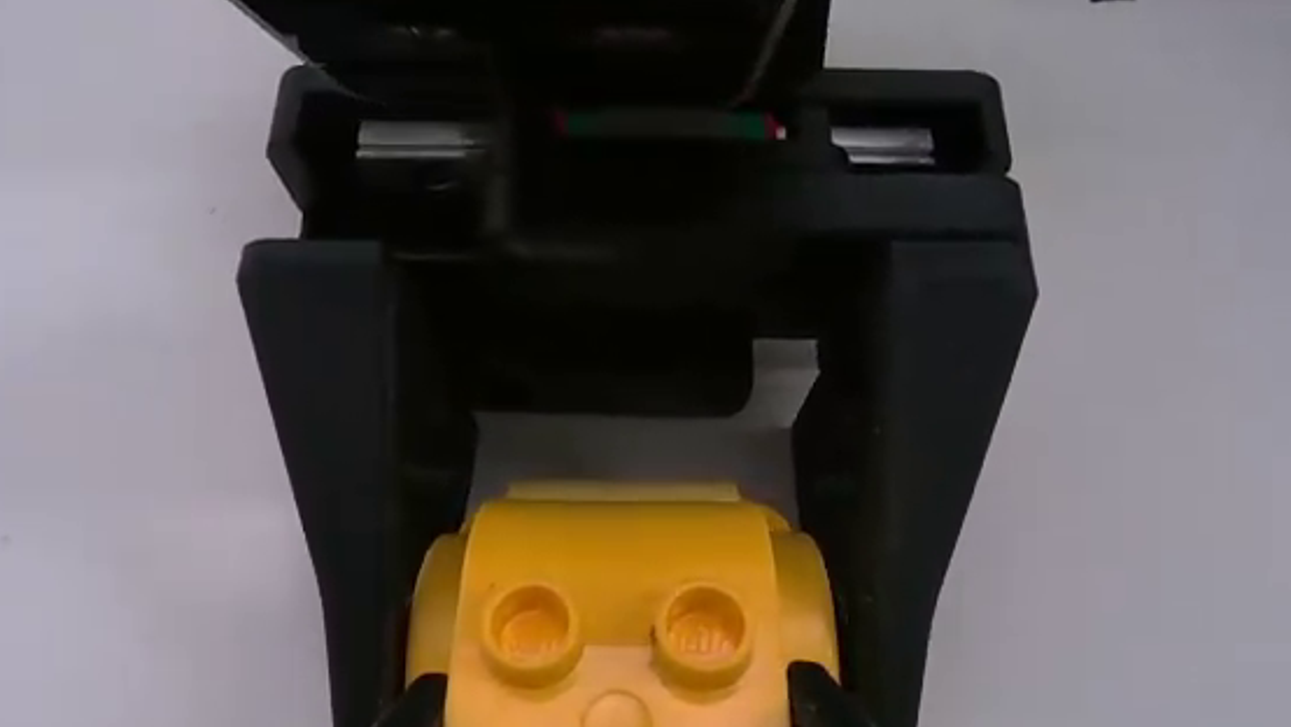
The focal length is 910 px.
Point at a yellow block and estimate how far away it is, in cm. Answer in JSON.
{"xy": [614, 627], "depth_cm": 8.9}
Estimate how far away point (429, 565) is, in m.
0.10
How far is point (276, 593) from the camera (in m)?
0.15
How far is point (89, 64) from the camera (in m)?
0.25
